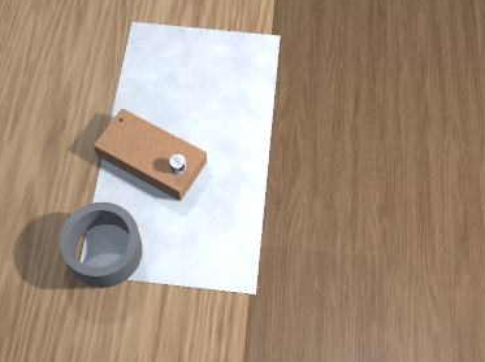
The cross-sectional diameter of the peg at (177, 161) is 21 millimetres.
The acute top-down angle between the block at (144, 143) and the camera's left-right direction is 30 degrees.
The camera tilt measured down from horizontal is 64 degrees.
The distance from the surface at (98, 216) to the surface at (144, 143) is 121 millimetres.
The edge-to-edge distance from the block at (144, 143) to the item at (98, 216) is 62 millimetres.
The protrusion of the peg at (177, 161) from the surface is 20 millimetres.
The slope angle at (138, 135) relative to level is 0 degrees.
